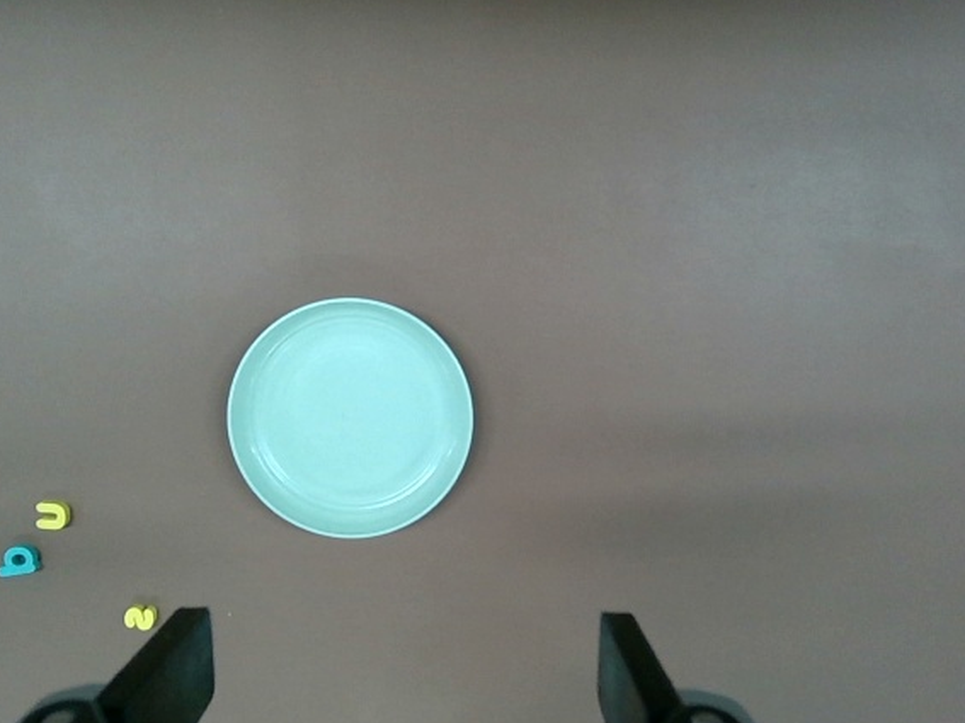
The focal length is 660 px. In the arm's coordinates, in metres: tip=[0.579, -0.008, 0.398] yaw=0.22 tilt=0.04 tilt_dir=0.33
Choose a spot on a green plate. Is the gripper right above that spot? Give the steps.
Green plate: pixel (351, 419)
Going straight down, the gripper lands at: (421, 406)
Offset right in the image ~ -0.058 m
Offset up in the image ~ -0.009 m
Image right, in the arm's axes = (cos(yaw), sin(yaw)) = (cos(0.22), sin(0.22)) = (0.976, 0.218)
Image up, in the arm's axes = (-sin(yaw), cos(yaw)) = (-0.218, 0.976)
Move = offset right * image right + offset up * image up = -0.058 * (0.976, 0.218) + (-0.009) * (-0.218, 0.976) = (-0.055, -0.021) m
New position = tip + move = (0.579, -0.008) + (-0.055, -0.021) = (0.524, -0.029) m
Length of the move = sqrt((-0.055)**2 + (-0.021)**2) = 0.059 m
Lined up (within 0.02 m)? 0.059 >= 0.02, so no
